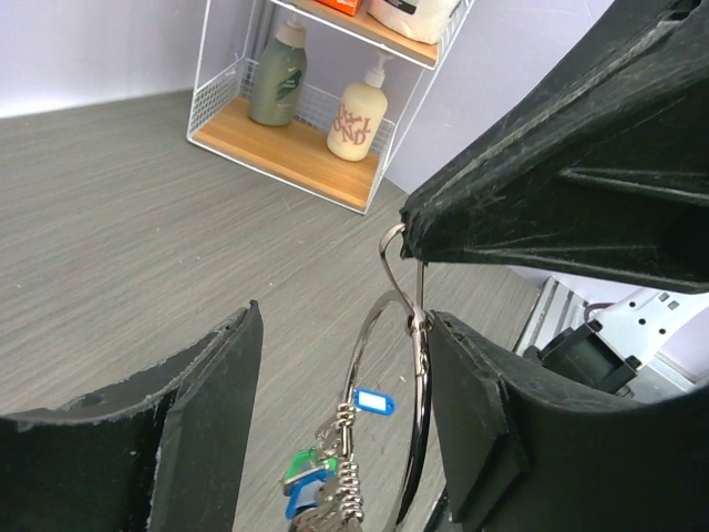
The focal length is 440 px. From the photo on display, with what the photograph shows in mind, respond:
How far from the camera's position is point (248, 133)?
730 mm

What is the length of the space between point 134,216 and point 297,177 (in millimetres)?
256

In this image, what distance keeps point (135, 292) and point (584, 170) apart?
1.505 feet

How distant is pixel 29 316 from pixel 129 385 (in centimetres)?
40.5

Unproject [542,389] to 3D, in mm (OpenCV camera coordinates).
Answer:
(34, 22, 79)

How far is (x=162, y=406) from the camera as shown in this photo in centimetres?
7.1

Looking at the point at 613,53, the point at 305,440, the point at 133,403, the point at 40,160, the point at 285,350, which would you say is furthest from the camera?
the point at 40,160

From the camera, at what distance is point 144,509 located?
0.066 meters

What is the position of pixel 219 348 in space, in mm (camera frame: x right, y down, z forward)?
(-32, 19, 104)

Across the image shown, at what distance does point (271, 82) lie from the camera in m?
0.715

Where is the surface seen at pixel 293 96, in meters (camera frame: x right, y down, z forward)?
(-0.108, -0.295, 0.747)

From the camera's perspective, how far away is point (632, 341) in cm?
42.5

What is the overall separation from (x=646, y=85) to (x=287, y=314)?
0.454 meters

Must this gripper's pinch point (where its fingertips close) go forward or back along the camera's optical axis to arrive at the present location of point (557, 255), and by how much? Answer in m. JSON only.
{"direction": "back", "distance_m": 0.042}

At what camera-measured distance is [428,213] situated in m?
0.098

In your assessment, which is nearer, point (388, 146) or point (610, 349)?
point (610, 349)

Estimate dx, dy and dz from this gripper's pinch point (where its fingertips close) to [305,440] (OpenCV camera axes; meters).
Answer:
(-0.044, 0.144, 0.260)

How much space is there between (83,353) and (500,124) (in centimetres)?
41.7

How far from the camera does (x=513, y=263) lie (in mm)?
106

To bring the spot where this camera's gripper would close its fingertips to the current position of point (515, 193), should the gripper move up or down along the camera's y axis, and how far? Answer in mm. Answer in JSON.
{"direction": "up", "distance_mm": 35}

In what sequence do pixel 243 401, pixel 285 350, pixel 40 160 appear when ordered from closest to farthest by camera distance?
pixel 243 401, pixel 285 350, pixel 40 160

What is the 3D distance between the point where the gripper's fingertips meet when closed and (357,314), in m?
0.400

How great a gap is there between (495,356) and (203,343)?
7.0cm

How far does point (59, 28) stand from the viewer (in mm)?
578

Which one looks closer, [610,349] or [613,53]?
[613,53]

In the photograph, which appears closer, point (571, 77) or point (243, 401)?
point (571, 77)

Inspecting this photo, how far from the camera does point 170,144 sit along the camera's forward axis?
25.69 inches
